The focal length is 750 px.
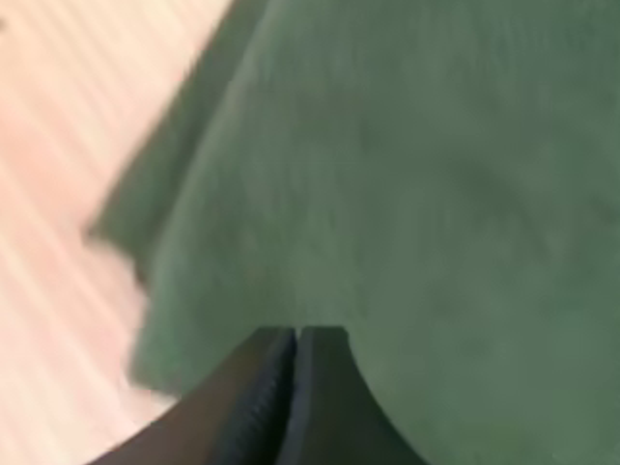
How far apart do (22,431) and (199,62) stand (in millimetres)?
111

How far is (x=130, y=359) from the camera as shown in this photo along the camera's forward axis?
0.683 ft

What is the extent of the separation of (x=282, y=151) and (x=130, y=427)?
85 mm

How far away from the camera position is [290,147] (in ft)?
0.630

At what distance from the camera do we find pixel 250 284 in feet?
0.627

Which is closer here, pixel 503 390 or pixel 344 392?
pixel 344 392

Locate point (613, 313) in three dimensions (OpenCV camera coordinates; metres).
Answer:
(0.070, 0.019, 0.170)

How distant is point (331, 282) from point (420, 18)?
71 mm

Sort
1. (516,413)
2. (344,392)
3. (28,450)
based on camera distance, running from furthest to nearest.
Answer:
(28,450) > (516,413) > (344,392)

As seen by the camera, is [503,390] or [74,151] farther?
[74,151]

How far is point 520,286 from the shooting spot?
177 mm

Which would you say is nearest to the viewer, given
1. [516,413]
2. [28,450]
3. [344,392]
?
[344,392]

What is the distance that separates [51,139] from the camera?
0.724ft

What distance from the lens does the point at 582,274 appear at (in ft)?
0.568

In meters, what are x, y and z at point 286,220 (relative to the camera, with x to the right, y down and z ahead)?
(-0.006, -0.003, 0.191)

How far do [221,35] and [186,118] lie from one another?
0.086ft

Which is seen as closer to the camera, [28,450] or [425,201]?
[425,201]

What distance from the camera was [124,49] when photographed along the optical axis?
0.726 ft

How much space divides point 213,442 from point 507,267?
0.371 feet

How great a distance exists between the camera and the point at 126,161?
0.217 meters

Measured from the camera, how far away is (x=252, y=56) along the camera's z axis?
0.196m

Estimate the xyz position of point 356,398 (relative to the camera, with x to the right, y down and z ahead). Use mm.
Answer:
(6, 20, 95)

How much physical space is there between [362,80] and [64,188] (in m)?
0.091
